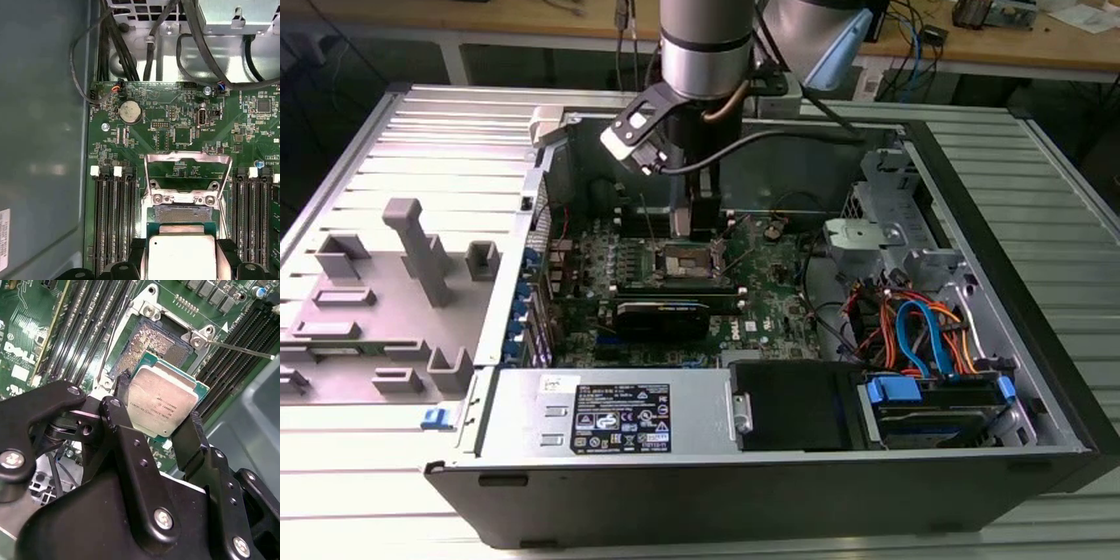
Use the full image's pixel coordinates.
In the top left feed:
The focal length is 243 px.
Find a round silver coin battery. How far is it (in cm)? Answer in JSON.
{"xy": [129, 110], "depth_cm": 22.1}
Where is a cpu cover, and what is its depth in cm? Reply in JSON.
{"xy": [188, 156], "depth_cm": 21.7}
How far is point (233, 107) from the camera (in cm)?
22.3
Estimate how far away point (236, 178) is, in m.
0.215
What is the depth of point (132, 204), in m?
0.219
